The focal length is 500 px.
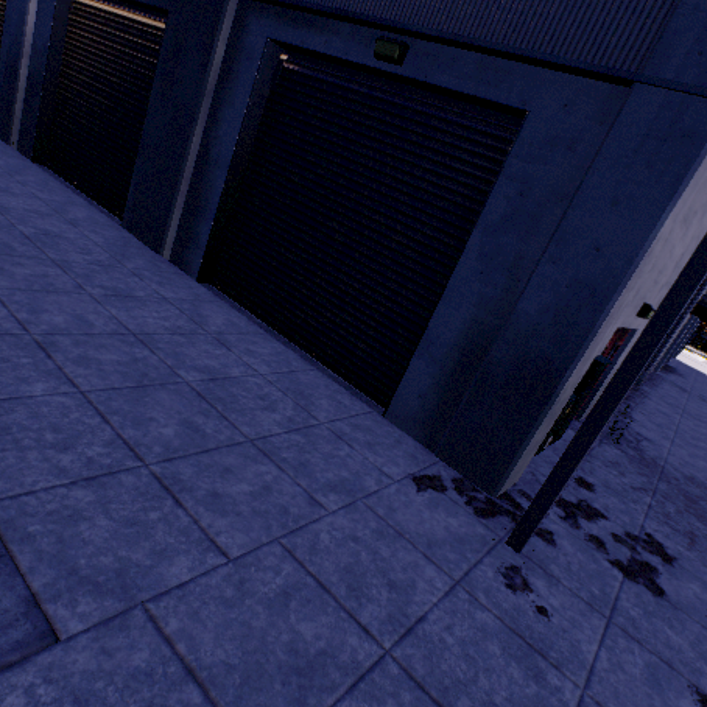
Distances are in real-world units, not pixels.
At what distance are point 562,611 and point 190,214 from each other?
29.9ft

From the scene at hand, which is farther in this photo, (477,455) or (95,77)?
(95,77)

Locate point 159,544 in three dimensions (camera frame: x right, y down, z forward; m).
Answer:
(-1.45, 1.43, 3.66)

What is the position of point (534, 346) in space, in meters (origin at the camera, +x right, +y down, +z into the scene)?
(2.18, -0.07, 6.04)

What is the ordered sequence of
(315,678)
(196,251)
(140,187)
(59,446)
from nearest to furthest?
(315,678) < (59,446) < (196,251) < (140,187)

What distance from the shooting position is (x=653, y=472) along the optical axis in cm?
1011

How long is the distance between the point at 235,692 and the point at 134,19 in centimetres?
1343

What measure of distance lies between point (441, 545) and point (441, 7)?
681cm

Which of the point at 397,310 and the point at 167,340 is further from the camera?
the point at 397,310

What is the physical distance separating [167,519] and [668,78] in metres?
6.36

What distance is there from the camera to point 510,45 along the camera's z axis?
19.9 feet

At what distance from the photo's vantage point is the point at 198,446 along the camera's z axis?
4.95 m

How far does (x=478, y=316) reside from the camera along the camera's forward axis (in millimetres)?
6656

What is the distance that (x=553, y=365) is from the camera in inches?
233

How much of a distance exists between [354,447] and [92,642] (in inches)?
146

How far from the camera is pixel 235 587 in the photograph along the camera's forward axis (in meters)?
3.57

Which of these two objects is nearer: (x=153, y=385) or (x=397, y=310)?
(x=153, y=385)

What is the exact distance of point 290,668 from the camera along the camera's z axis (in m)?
3.16

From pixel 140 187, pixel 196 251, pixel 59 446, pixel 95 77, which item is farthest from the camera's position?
pixel 95 77

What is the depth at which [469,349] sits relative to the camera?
6743mm

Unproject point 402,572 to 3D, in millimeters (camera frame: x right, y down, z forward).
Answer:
(439, 1982, 4427)

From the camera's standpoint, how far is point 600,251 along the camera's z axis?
561 centimetres

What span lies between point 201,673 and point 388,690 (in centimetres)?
127
